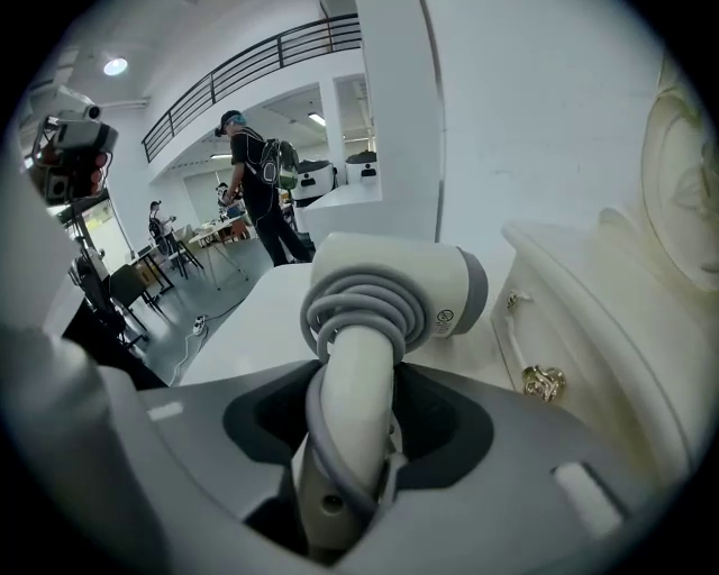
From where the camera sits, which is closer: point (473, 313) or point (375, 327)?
point (375, 327)

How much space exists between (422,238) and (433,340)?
73.5 centimetres

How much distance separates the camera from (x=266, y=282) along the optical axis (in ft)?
0.837

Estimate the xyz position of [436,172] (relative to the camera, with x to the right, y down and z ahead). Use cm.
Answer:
(32.2, -46.2, 59.5)

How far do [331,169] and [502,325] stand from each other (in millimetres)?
2352

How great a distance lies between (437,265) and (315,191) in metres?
2.137

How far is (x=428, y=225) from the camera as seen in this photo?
0.737 meters

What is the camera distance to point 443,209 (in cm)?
67.8

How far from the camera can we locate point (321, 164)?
5.785ft

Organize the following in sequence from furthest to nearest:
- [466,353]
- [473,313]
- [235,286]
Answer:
[235,286], [466,353], [473,313]

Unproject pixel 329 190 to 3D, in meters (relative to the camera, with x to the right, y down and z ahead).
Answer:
(-0.363, -1.159, 1.937)

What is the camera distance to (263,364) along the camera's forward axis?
0.138 m

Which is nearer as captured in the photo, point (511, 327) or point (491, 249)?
point (511, 327)

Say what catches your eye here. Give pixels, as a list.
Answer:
- hair dryer [393, 295]

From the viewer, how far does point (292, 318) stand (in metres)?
0.183

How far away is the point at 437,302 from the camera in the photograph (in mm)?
106

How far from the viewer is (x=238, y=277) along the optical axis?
6.195 feet

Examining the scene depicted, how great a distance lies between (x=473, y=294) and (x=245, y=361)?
8.16 inches
